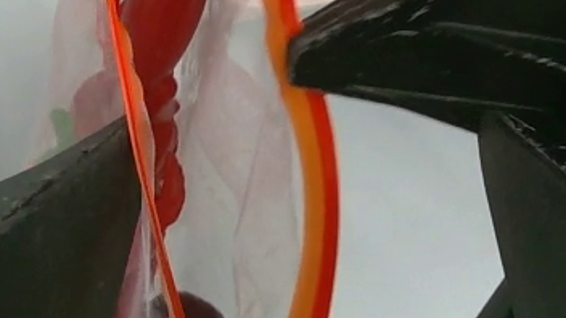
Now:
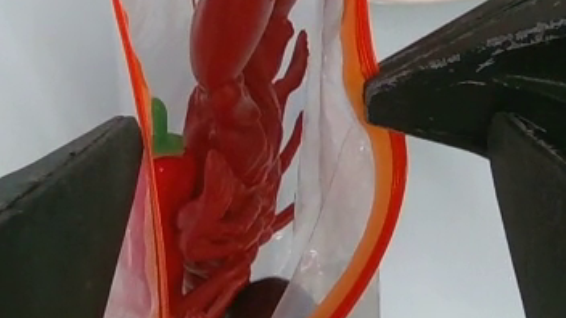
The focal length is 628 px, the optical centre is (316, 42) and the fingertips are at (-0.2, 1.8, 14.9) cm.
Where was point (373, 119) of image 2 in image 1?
[299, 80]
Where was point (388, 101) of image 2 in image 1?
[317, 59]
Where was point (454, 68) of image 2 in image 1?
[391, 17]
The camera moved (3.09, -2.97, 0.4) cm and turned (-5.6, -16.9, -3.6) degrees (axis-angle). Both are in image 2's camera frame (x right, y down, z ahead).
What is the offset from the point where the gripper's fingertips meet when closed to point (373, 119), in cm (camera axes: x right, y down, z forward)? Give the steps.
Same point in image 1: (299, 80)
Lens distortion: small
Without the rotation = (299, 80) rotated by (5.6, 16.9, 3.6) degrees = (488, 23)
Parallax in x = 488 - 373 = 115 px
Pixels from centre = 488 - 316 = 172 px
Depth = (focal length * move right - pixels from centre * move ahead) / parallax = (628 * 3.09 - 172 * 0.4) / 115 = (1940.52 - 68.8) / 115 = 1871.72 / 115 = 16.3 cm
Right of the camera = (x - centre x) * depth / focal length = (373 - 316) * 16.3 / 628 = 1.5 cm
Down from the camera = (y - centre y) * depth / focal length = (119 - 42) * 16.3 / 628 = 2.0 cm
From the fingertips = (right, down, depth) - fingertips = (1.5, 2.0, 16.3) - (-0.2, 1.8, 14.9) = (1.7, 0.2, 1.4) cm
Would the fingertips close on that exact spot? maybe
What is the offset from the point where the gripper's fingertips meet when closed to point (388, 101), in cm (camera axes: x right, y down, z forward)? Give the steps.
Same point in image 1: (317, 59)
Lens distortion: small
Without the rotation = (317, 59) rotated by (5.6, 16.9, 3.6) degrees = (509, 3)
Parallax in x = 509 - 388 = 121 px
Pixels from centre = 509 - 316 = 193 px
Depth = (focal length * move right - pixels from centre * move ahead) / parallax = (628 * 3.09 - 193 * 0.4) / 121 = (1940.52 - 77.2) / 121 = 1863.32 / 121 = 15.4 cm
Right of the camera = (x - centre x) * depth / focal length = (388 - 316) * 15.4 / 628 = 1.8 cm
Down from the camera = (y - centre y) * depth / focal length = (101 - 42) * 15.4 / 628 = 1.4 cm
From the fingertips = (right, down, depth) - fingertips = (1.8, 1.4, 15.4) - (-0.2, 1.8, 14.9) = (2.0, -0.4, 0.5) cm
Would the fingertips close on that exact spot? maybe
